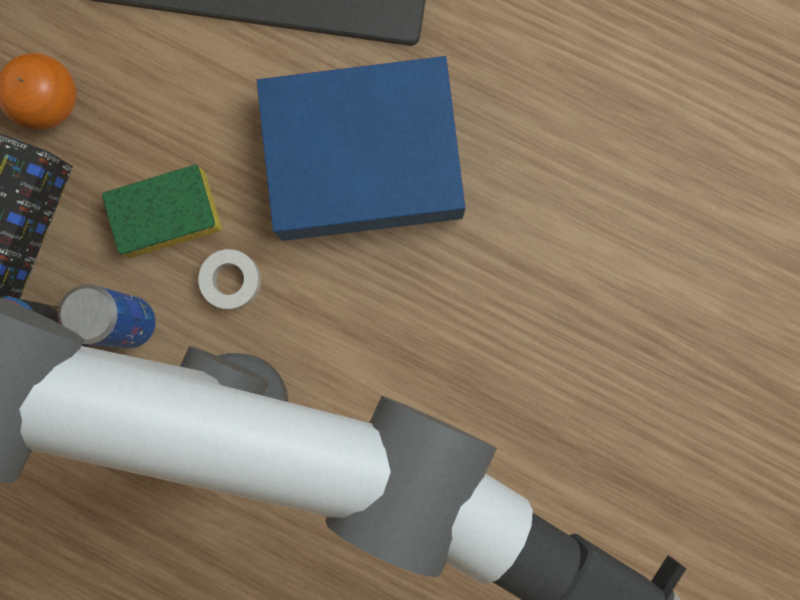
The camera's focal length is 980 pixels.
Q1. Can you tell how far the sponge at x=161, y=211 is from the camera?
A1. 968 mm.

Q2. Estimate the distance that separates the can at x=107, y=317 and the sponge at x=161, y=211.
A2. 150 mm.

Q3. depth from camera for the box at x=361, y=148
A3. 940 mm.

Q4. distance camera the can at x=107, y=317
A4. 862 mm.

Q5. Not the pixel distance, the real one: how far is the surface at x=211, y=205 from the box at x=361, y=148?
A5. 165 mm.

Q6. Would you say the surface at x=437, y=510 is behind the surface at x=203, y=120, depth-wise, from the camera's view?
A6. No.

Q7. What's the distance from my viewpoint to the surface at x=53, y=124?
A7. 980 mm.

